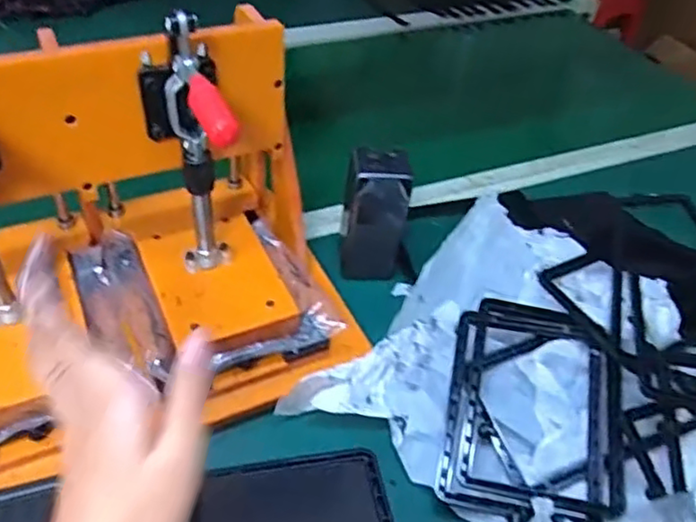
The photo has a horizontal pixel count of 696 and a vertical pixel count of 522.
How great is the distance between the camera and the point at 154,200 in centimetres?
63.4

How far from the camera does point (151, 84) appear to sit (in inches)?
17.97

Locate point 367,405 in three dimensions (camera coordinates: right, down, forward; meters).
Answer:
(0.016, 0.119, 0.527)

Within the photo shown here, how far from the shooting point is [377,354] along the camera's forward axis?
544mm

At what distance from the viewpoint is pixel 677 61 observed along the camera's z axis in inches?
85.95

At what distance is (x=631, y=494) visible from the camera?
18.16 inches

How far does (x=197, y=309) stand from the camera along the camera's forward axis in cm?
53.0

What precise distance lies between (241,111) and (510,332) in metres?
0.293

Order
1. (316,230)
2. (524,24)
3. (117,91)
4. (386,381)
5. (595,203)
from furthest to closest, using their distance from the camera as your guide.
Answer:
(524,24), (595,203), (316,230), (386,381), (117,91)

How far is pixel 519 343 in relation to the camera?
55.2cm

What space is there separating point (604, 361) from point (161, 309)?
0.366m

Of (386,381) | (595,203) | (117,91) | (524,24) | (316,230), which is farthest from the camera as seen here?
(524,24)

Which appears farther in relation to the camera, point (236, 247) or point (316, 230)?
point (316, 230)

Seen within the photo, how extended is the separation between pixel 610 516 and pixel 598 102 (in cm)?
95.9

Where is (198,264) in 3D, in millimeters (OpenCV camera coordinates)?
(-130, 3, 560)

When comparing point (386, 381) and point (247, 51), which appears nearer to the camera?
point (247, 51)

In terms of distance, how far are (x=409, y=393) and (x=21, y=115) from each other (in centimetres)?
36.2

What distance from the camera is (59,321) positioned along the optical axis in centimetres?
28.9

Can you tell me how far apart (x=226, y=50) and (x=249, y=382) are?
26.2cm

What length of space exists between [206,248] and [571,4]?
0.977 meters

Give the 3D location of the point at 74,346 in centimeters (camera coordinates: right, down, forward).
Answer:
(-12.2, 3.8, 28.7)

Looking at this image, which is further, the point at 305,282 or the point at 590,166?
the point at 590,166

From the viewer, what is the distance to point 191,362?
30.2 centimetres
